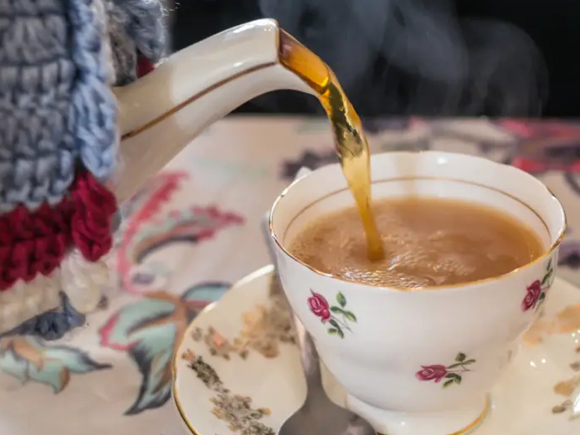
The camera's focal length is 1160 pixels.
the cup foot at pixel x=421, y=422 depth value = 33.3 centimeters
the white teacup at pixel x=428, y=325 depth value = 31.0 centimeters
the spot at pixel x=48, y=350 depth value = 38.2 centimeters
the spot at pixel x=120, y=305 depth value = 40.8 centimeters
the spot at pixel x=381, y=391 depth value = 33.0 centimeters
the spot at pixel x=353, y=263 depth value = 34.6 centimeters
